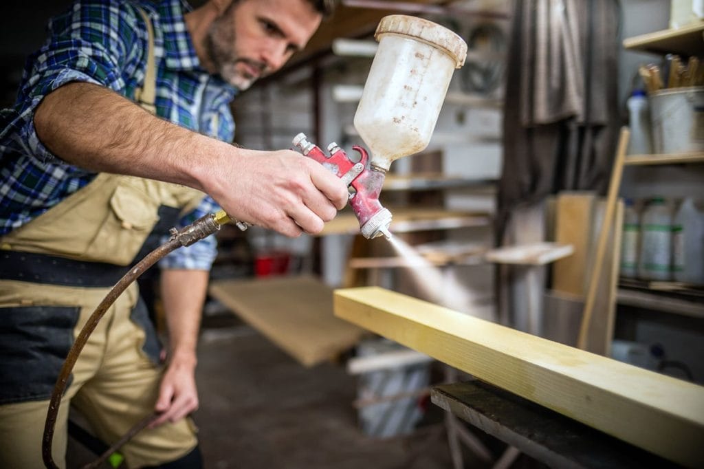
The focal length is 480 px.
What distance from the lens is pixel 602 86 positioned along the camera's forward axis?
8.05ft

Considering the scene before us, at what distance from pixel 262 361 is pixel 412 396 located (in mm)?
1679

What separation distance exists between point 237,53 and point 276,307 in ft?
6.88

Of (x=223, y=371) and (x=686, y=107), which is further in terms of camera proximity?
(x=223, y=371)

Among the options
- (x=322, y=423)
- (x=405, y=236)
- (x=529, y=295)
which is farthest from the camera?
(x=405, y=236)

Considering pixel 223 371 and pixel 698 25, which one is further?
pixel 223 371

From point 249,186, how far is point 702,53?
2391 millimetres

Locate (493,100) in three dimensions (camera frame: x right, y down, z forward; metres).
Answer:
(0.91, -0.86, 3.09)

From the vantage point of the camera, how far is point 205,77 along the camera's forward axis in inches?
54.7

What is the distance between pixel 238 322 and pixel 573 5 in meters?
4.04

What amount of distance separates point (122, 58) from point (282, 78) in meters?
4.38

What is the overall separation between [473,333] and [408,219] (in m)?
2.37

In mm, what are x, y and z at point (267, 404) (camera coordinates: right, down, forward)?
(-573, 1157, 3266)

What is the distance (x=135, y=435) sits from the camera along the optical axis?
4.46 feet

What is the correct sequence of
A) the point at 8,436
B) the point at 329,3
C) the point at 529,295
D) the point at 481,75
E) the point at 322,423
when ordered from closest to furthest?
1. the point at 8,436
2. the point at 329,3
3. the point at 529,295
4. the point at 322,423
5. the point at 481,75

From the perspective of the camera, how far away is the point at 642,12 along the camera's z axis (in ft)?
8.64

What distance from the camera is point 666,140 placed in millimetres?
2131

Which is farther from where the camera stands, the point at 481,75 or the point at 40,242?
the point at 481,75

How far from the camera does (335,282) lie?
6988 mm

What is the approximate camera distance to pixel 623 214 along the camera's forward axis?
2.34 metres

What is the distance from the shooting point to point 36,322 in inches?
43.9

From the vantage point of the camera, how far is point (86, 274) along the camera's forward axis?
1.21 metres

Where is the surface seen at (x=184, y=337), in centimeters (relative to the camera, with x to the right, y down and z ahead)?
(-53, 33, 151)
